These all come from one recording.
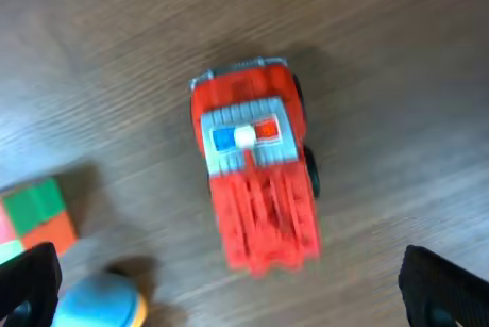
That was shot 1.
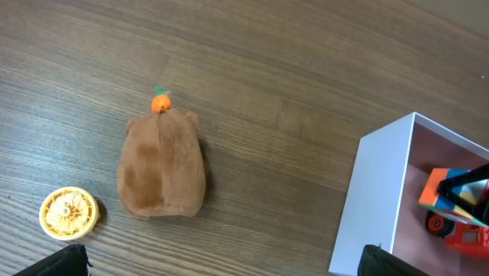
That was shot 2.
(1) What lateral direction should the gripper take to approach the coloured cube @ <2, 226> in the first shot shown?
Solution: left
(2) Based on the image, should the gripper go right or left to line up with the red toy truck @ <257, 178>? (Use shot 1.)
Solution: right
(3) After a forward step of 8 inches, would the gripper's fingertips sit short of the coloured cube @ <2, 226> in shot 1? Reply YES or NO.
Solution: NO.
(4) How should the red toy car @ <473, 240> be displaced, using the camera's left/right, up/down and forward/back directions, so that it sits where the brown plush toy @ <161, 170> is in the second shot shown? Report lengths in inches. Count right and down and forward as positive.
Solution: [-13.7, -3.4, -3.2]
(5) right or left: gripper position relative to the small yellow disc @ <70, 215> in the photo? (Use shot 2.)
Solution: right
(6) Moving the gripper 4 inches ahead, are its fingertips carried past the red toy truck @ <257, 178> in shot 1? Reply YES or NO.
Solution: YES.
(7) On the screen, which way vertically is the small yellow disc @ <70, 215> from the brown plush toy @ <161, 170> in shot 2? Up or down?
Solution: down
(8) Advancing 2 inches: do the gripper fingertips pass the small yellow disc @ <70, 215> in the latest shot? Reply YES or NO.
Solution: NO.
